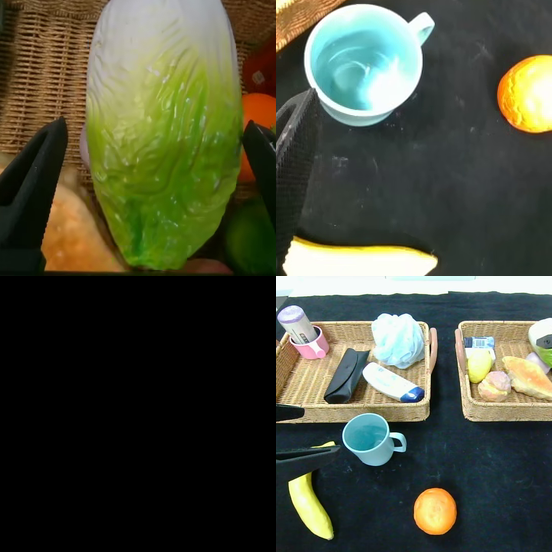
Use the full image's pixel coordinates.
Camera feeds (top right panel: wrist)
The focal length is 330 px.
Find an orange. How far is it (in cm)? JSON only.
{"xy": [535, 94], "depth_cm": 28.2}
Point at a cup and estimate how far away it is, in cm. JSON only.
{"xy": [363, 63], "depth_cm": 30.9}
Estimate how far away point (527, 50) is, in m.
0.361
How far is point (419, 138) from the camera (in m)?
0.315
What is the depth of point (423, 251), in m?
0.294
